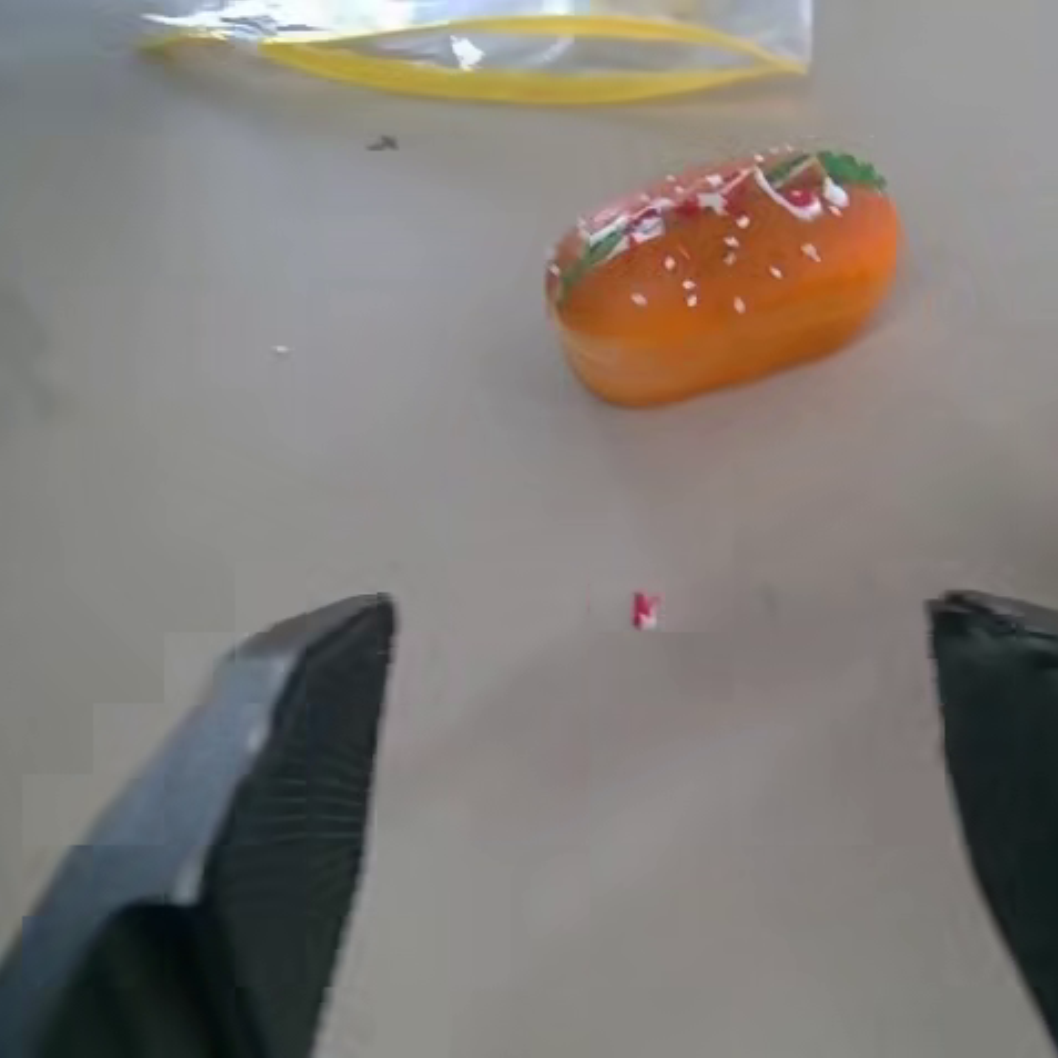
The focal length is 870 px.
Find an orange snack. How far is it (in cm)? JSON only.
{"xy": [735, 271], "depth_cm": 18.0}
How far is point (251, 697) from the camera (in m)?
0.070
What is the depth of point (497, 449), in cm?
20.9
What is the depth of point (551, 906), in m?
0.145
